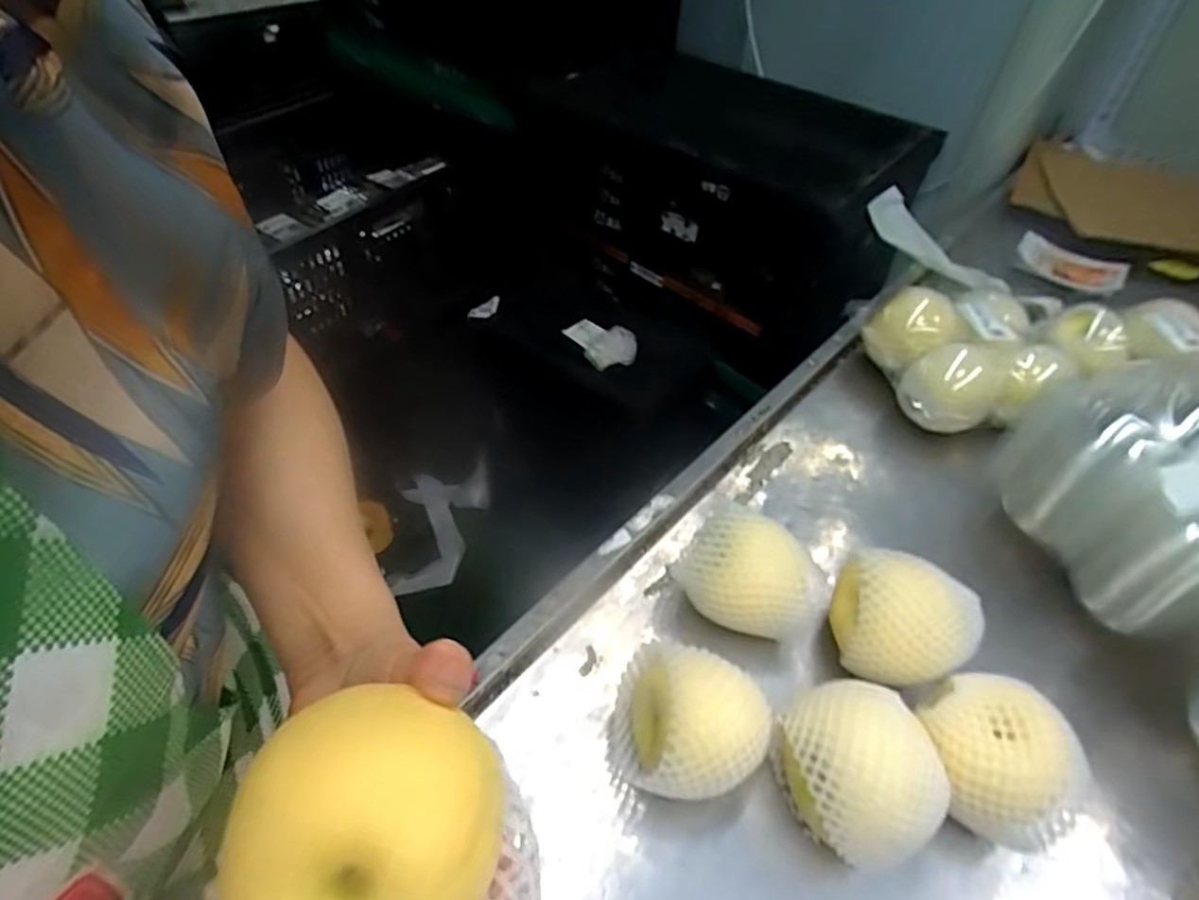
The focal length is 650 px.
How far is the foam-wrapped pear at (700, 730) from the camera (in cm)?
45.1
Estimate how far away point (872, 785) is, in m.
0.386
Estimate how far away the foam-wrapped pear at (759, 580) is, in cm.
52.8
